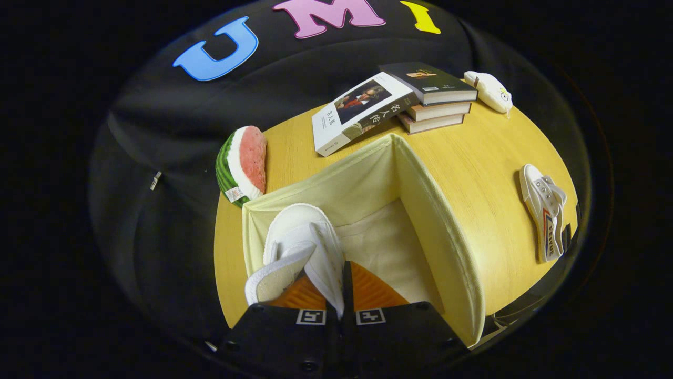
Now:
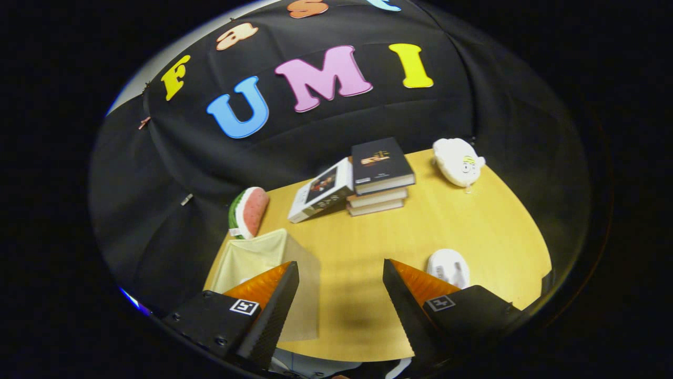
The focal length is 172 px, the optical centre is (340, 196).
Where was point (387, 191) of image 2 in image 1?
[452, 104]
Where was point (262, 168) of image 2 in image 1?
[248, 107]
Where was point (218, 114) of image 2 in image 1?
[188, 62]
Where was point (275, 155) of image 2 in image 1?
[266, 86]
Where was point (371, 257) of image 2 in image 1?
[460, 176]
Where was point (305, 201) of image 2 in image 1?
[341, 121]
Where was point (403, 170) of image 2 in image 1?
[464, 85]
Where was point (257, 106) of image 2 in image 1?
[244, 40]
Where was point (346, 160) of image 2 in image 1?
[382, 74]
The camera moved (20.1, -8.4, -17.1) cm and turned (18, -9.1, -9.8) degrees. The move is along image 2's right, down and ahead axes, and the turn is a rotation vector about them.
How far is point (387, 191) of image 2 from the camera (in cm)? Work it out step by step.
Match in image 1: (452, 104)
Lens distortion: too large to triangulate
Depth ≈ 44.6 cm
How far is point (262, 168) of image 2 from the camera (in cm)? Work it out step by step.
Match in image 1: (248, 107)
Lens distortion: too large to triangulate
Depth ≈ 81.4 cm
